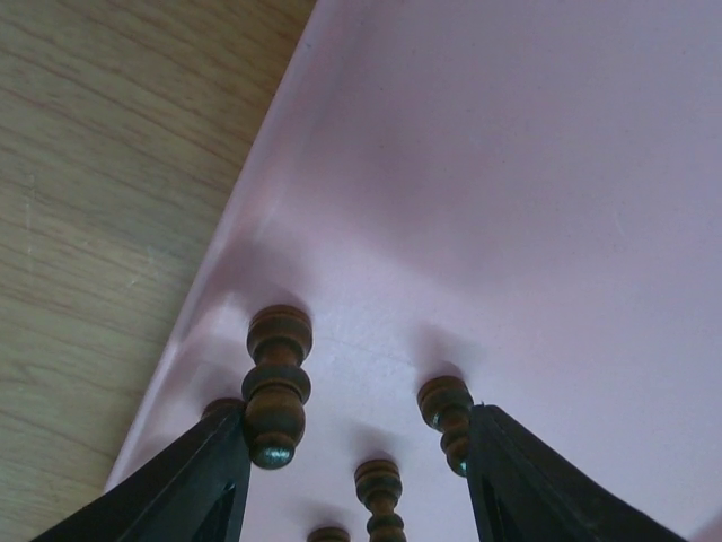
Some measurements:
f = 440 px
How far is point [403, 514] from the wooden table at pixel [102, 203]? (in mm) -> around 139 mm
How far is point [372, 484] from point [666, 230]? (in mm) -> around 112 mm
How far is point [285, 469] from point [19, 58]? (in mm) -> around 127 mm
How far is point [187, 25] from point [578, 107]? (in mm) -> around 87 mm
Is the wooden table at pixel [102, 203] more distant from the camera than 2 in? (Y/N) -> Y
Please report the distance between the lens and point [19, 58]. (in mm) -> around 89 mm
